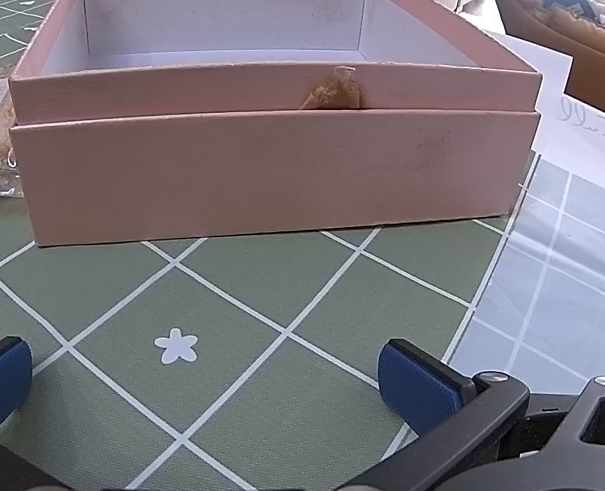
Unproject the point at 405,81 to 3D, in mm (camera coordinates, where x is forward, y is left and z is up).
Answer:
(177, -37, 56)

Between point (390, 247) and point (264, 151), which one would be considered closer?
point (264, 151)

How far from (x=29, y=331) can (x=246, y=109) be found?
101mm

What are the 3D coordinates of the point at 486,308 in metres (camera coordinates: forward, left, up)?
(0.189, -0.069, -0.023)

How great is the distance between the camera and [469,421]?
0.258 ft

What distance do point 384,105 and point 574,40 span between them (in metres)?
1.73

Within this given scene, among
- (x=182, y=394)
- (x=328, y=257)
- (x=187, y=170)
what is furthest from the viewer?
(x=328, y=257)

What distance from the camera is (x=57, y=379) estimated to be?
14.2cm

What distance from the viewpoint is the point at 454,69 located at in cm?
17.9

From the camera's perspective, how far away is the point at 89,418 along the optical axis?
0.14 m

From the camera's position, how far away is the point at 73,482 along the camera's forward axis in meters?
0.12

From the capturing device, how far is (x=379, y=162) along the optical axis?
194mm

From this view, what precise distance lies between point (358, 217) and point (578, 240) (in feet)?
0.37

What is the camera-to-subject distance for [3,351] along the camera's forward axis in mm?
106

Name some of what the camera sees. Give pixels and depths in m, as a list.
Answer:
- open pink box (268, 138): 0.175 m

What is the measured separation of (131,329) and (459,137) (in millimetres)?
138

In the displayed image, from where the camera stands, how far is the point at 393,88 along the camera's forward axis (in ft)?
0.58

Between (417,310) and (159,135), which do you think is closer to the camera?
(159,135)
